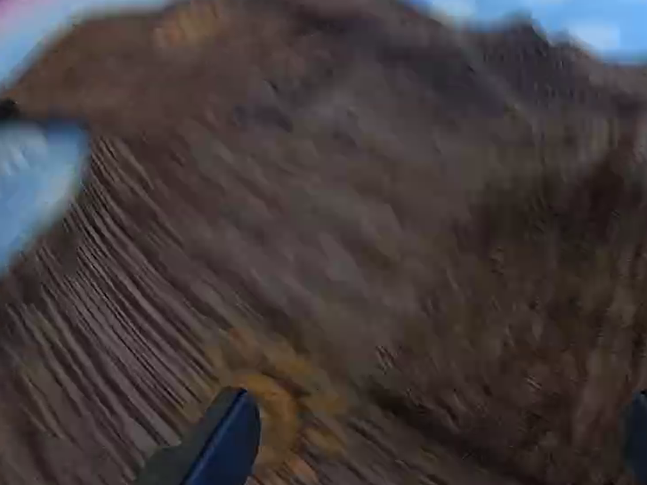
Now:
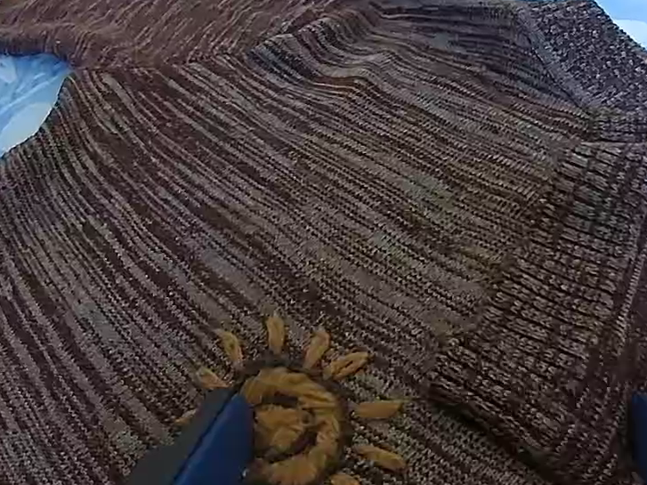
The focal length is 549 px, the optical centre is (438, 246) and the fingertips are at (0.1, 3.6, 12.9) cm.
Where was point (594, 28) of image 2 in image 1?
[531, 47]
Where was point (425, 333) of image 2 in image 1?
[373, 345]
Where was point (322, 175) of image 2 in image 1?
[293, 214]
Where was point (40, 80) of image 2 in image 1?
[65, 147]
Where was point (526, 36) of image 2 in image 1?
[472, 62]
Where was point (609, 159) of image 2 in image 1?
[528, 175]
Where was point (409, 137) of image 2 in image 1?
[367, 170]
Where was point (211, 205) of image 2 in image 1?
[206, 248]
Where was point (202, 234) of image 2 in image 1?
[199, 273]
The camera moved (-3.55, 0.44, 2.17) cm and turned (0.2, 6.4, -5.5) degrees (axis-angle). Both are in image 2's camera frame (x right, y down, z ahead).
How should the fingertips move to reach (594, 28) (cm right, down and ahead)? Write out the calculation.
Same point in image 1: (531, 47)
Lens distortion: noticeable, but triangulation still works here
With the camera's turn undone = (531, 47) rotated by (-0.2, -6.4, 5.5) degrees = (487, 59)
Shift in x = 487 - 594 = -107 px
Pixels from centre = 487 - 438 = 49 px
Depth = (focal length * move right - pixels from centre * move ahead) / shift = (549 * (-3.55) - 49 * 2.17) / (-107) = (-1948.95 - 106.33) / (-107) = -2055.28 / (-107) = 19.2 cm
Right of the camera ~ 6.0 cm
Down from the camera ~ -8.4 cm
Offset = (right, down, depth) - fingertips = (6.0, -8.4, 19.2) - (0.1, 3.6, 12.9) = (5.9, -12.0, 6.3) cm
If I closed now, would that point be between the fingertips? no
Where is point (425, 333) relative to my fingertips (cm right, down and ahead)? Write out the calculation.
Same point in image 1: (373, 345)
Lens distortion: small
With the camera's turn undone = (373, 345) rotated by (-0.2, -6.4, 5.5) degrees = (300, 339)
Shift in x = 300 - 425 = -125 px
Pixels from centre = 300 - 438 = -138 px
Depth = (focal length * move right - pixels from centre * move ahead) / shift = (549 * (-3.55) - (-138) * 2.17) / (-125) = (-1948.95 - (-299.46)) / (-125) = -1649.49 / (-125) = 13.2 cm
Right of the camera = (x - centre x) * depth / focal length = (425 - 438) * 13.2 / 549 = -0.3 cm
Down from the camera = (y - centre y) * depth / focal length = (333 - 246) * 13.2 / 549 = 2.1 cm
Offset = (right, down, depth) - fingertips = (-0.3, 2.1, 13.2) - (0.1, 3.6, 12.9) = (-0.4, -1.5, 0.3) cm
If I closed now, would that point be between the fingertips? maybe
